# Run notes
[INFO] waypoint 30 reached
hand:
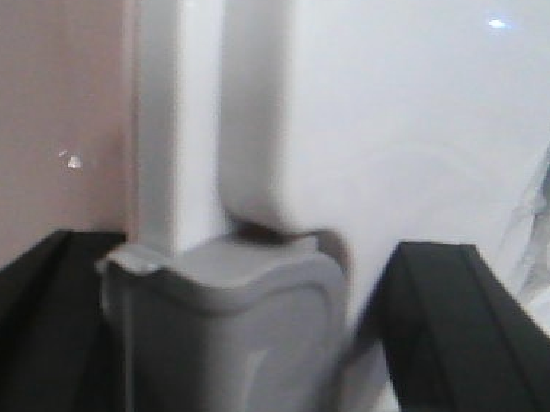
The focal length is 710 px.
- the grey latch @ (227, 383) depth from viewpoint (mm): 92
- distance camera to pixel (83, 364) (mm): 84
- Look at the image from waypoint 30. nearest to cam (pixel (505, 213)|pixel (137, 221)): pixel (137, 221)
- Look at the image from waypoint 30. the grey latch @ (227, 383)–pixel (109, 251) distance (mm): 24
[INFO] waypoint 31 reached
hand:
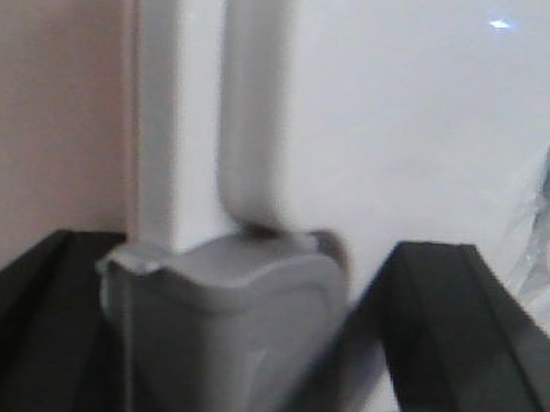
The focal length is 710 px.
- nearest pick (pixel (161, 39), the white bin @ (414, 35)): pixel (161, 39)
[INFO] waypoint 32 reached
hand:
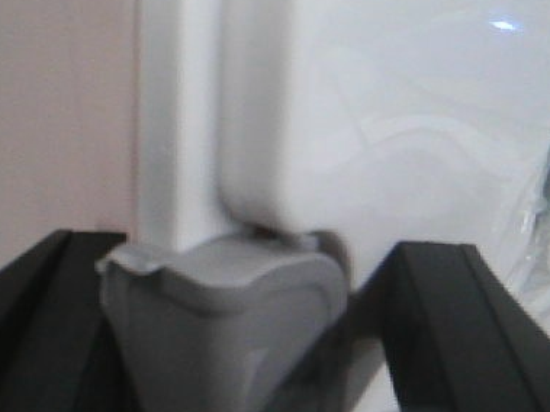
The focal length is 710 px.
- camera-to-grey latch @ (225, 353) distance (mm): 93
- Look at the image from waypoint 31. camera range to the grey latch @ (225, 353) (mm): 89
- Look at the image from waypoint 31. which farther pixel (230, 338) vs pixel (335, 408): pixel (335, 408)
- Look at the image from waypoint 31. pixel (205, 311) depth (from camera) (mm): 86
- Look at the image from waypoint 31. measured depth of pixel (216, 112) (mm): 86
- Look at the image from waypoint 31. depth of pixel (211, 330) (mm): 87
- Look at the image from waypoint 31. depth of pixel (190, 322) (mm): 88
